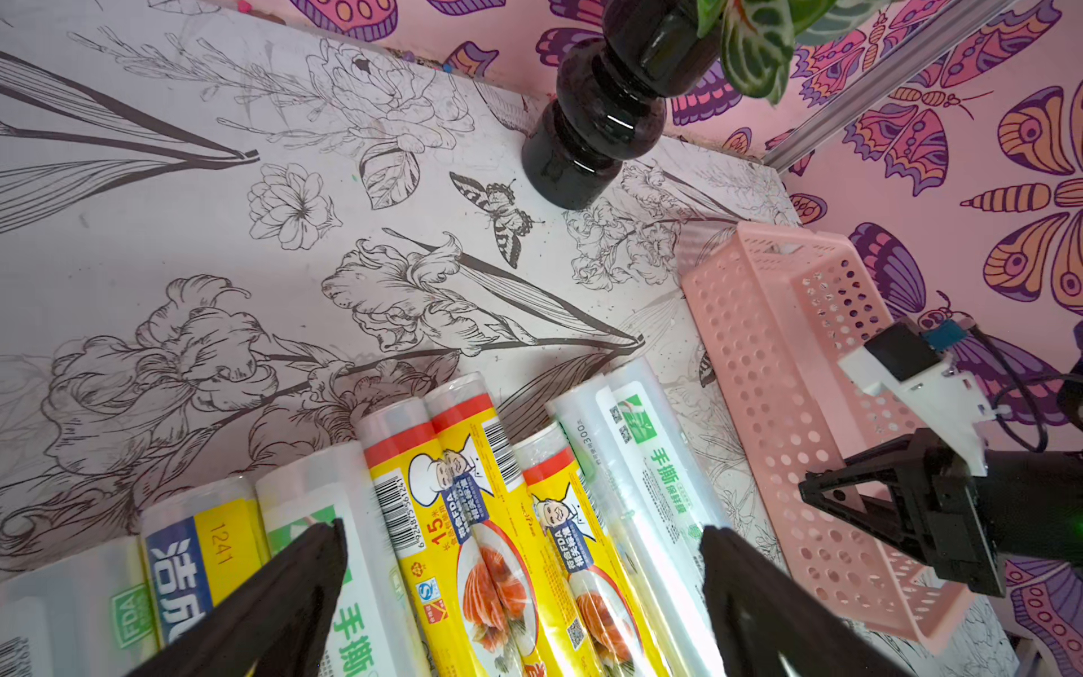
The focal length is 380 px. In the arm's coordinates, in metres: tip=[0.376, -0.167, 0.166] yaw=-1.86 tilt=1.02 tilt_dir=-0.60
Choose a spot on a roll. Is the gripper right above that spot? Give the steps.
Roll: pixel (76, 614)
Where the gripper would land: (418, 544)
Gap right in the picture ≈ -0.116 m
Gap up in the picture ≈ -0.020 m
Picture right, in the arm's axes = (cos(yaw), sin(yaw)) = (cos(-1.86), sin(-1.86)) = (-0.285, -0.958)
Picture up, in the arm's axes = (-sin(yaw), cos(yaw)) = (0.958, -0.285)
Move = gap right * picture right + gap up * picture up = -0.116 * (-0.285, -0.958) + (-0.020) * (0.958, -0.285) = (0.014, 0.117) m
New position = tip + move = (0.376, -0.167) + (0.014, 0.117) = (0.390, -0.050) m
Length of the move = sqrt(0.014^2 + 0.117^2) = 0.118 m
Lined up (within 0.02 m)? 0.118 >= 0.02, so no
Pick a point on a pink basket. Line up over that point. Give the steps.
Pink basket: pixel (814, 419)
Where the gripper would land: (418, 544)
Gap right in the picture ≈ 0.307 m
Gap up in the picture ≈ 0.084 m
Picture right, in the arm's axes = (cos(yaw), sin(yaw)) = (cos(-1.86), sin(-1.86)) = (-0.285, -0.958)
Picture up, in the arm's axes = (-sin(yaw), cos(yaw)) = (0.958, -0.285)
Move = gap right * picture right + gap up * picture up = 0.307 * (-0.285, -0.958) + 0.084 * (0.958, -0.285) = (-0.007, -0.318) m
New position = tip + move = (0.376, -0.167) + (-0.007, -0.318) = (0.369, -0.485) m
Length of the move = sqrt((-0.007)^2 + (-0.318)^2) = 0.318 m
Lined up before moving (within 0.02 m)? 0.318 >= 0.02, so no
